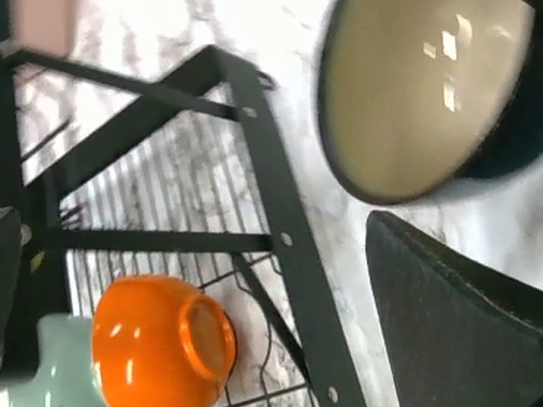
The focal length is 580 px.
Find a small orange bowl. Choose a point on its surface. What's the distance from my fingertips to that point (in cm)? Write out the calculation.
Where the fingertips would meet: at (193, 222), depth ≈ 14.9 cm
Small orange bowl: at (163, 344), depth ≈ 36.7 cm
Ahead = object depth − fingertip depth = 36.7 − 14.9 = 21.8 cm
Right of the fingertips ≈ -2.9 cm
Down from the fingertips ≈ 10.6 cm
Total distance = √(ahead² + right² + down²) = √(21.8² + (-2.9)² + 10.6²) = 24.4 cm
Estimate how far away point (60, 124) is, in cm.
67.2
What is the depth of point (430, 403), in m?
0.105
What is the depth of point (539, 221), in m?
0.322
